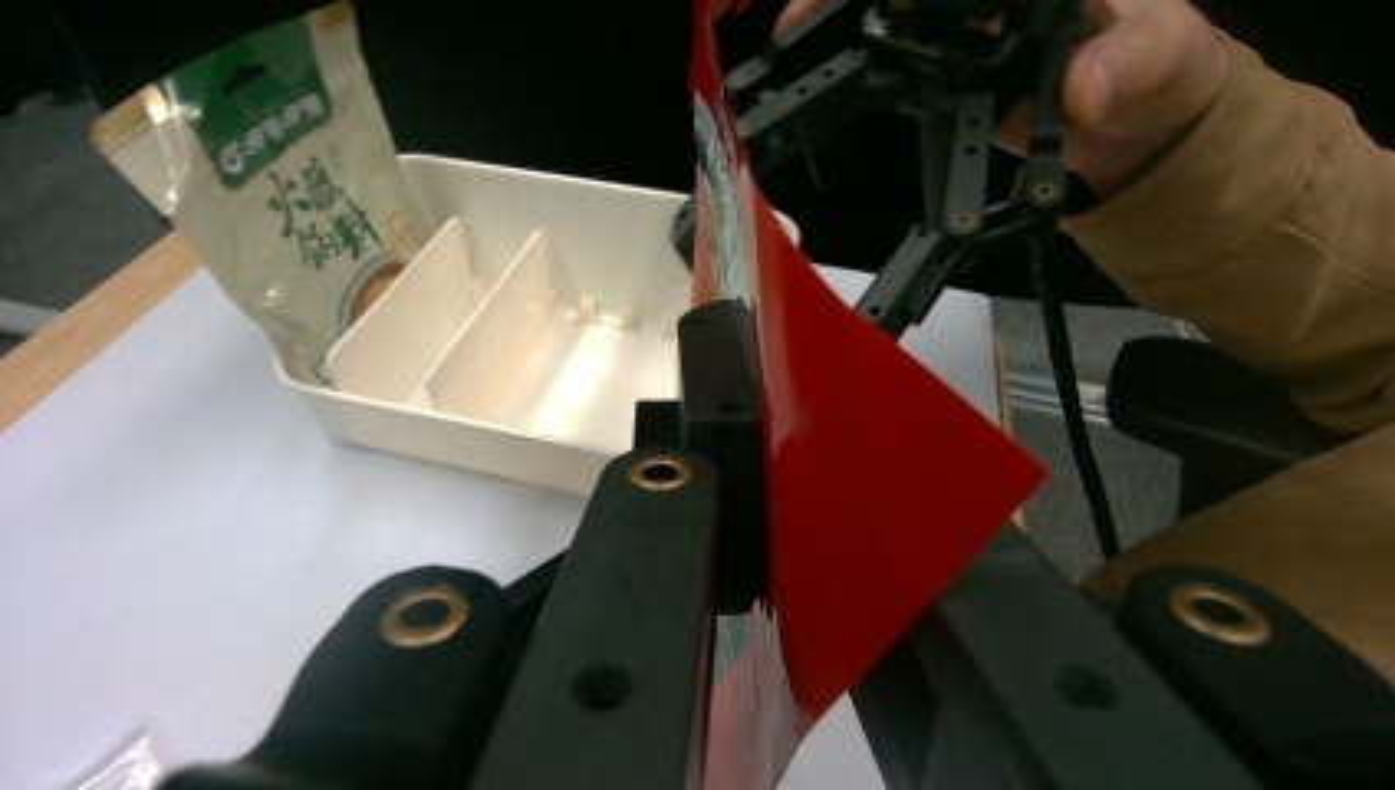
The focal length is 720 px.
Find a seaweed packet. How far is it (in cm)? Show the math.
Pixel: (248, 143)
Edge pixels: (207, 58), (392, 276)
Apparent size = sqrt((392 - 207)^2 + (276 - 58)^2) = 286 px
Real size ≈ 12.4 cm
Depth = focal length * real size / apparent size = 720 * 12.4 / 286 = 31.2 cm
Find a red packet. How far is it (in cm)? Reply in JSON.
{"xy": [899, 475], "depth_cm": 6.1}
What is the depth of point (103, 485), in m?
0.345
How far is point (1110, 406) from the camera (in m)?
0.399
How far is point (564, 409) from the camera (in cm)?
38.6
